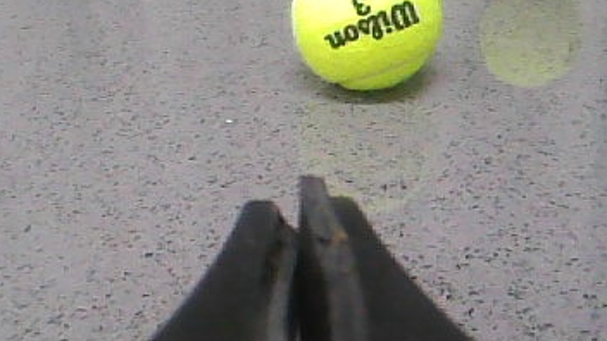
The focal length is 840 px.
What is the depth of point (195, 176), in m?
0.340
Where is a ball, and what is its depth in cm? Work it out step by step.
Location: (368, 7)
Opposite edges: (292, 14), (440, 14)
Size in the image = 440 − 292 = 148 px
True size ≈ 6.8 cm
Distance = focal length × true size / size in the image = 840 × 6.8 / 148 = 38.6 cm
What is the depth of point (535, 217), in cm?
29.8
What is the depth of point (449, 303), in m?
0.256
